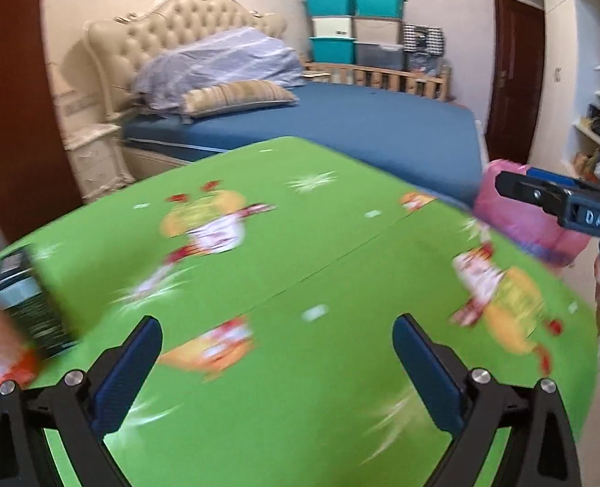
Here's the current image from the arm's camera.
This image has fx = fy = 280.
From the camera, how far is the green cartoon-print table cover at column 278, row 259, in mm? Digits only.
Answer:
235
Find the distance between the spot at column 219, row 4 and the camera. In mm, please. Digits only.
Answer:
1610
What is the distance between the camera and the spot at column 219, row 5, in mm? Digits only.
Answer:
1615
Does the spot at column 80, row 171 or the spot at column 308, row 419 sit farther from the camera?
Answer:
spot at column 80, row 171
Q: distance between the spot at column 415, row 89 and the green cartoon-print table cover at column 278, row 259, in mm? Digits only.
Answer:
3102
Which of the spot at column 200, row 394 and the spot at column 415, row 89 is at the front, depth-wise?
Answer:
spot at column 200, row 394
